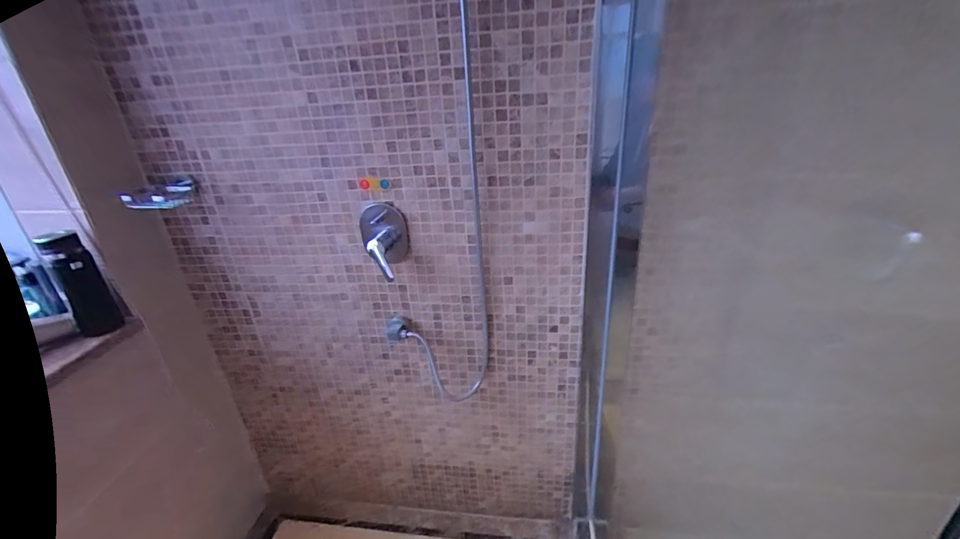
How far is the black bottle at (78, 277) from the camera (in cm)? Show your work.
Endpoints: (52, 232), (107, 334)
Actual span: about 23.5 cm
Apparent span = sqrt((107 - 52)^2 + (334 - 232)^2) = 116 px
Focal length: about 410 px
Depth = focal length * actual span / apparent span = 410 * 23.5 / 116 = 83.1 cm
